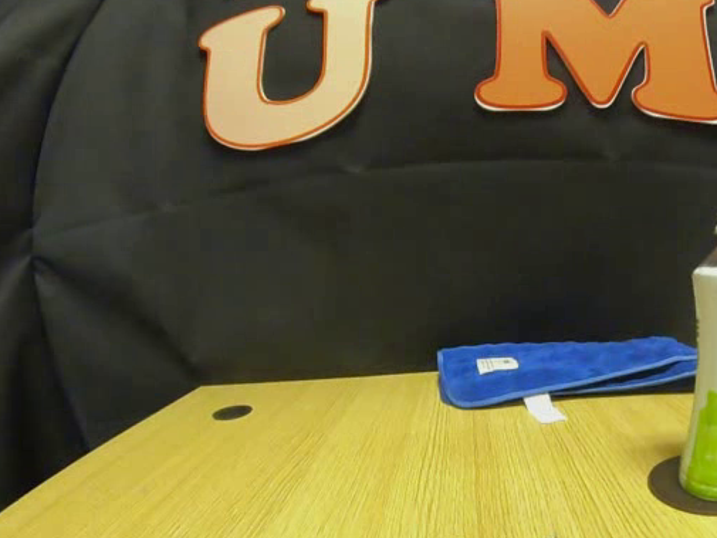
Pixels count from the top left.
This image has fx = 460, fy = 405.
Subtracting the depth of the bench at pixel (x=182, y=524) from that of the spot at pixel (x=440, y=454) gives 85mm.
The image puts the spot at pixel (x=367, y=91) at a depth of 603mm.
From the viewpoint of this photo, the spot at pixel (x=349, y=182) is 624mm away.
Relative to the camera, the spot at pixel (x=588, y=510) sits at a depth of 232mm.
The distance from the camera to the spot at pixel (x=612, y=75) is 498mm.
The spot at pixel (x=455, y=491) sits 298mm from the camera.
